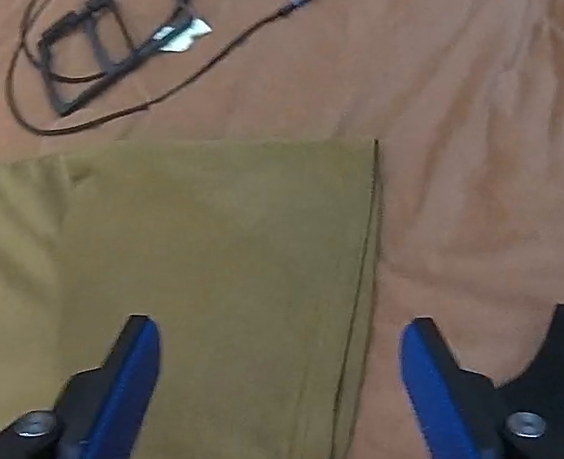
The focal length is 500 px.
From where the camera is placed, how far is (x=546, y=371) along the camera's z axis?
0.722 ft

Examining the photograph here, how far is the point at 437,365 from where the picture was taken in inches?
3.99

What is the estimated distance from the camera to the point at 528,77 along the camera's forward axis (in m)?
0.315

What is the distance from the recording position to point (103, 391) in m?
0.090

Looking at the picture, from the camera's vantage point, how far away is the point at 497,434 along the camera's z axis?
8.1 centimetres

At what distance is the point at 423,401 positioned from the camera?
0.347ft

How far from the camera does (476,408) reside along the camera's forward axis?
0.290 feet

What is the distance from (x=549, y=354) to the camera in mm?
223

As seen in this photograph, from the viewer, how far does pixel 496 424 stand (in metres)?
0.084

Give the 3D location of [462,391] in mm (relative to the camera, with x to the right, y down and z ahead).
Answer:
(35, 31, 93)
